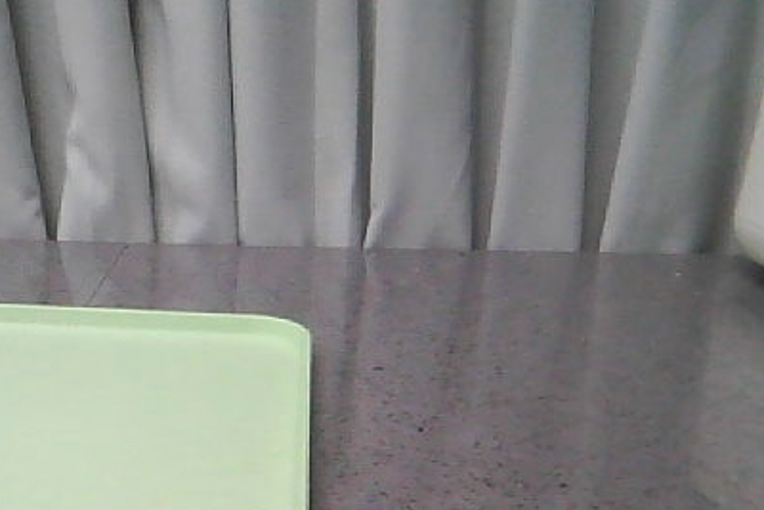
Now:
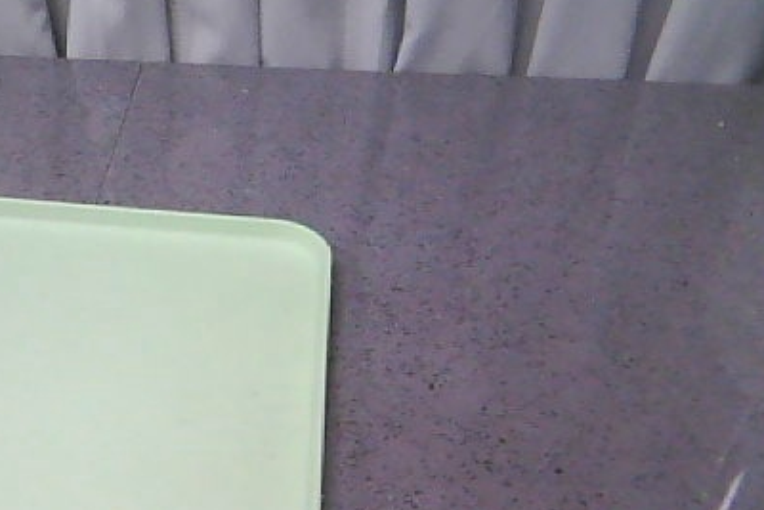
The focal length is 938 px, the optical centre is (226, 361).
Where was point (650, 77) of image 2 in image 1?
[604, 248]
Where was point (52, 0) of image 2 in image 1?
[46, 194]
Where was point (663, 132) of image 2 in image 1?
[623, 279]
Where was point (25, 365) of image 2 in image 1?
out of view
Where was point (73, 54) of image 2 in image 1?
[63, 237]
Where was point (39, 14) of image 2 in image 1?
[33, 201]
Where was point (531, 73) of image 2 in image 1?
[492, 247]
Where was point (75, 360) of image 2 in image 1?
[48, 410]
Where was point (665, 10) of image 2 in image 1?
[607, 187]
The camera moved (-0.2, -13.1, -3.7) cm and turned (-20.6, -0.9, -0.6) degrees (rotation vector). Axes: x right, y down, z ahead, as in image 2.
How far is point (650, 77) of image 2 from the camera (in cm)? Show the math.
Same point in image 1: (604, 248)
Lens distortion: small
Corrected for the turn = (604, 248) rotated by (20.6, 0.9, 0.6) degrees = (671, -124)
Disparity in y = -124 − 77 = -201 px
Pixels from centre = -124 − 361 = -485 px
Depth = (focal length × move down − pixels from centre × move ahead) ÷ disparity = (938 × (-13.1) − (-485) × (-3.7)) ÷ (-201) = (-12287.8 − 1794.5) ÷ (-201) = -14082.3 ÷ (-201) = 70.1 cm
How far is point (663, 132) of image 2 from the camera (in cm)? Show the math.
Same point in image 1: (623, 279)
Lens distortion: small
Corrected for the turn = (623, 279) rotated by (20.6, 0.9, 0.6) degrees = (686, -85)
Disparity in y = -85 − 132 = -217 px
Pixels from centre = -85 − 361 = -446 px
Depth = (focal length × move down − pixels from centre × move ahead) ÷ disparity = (938 × (-13.1) − (-446) × (-3.7)) ÷ (-217) = (-12287.8 − 1650.2) ÷ (-217) = -13938 ÷ (-217) = 64.2 cm
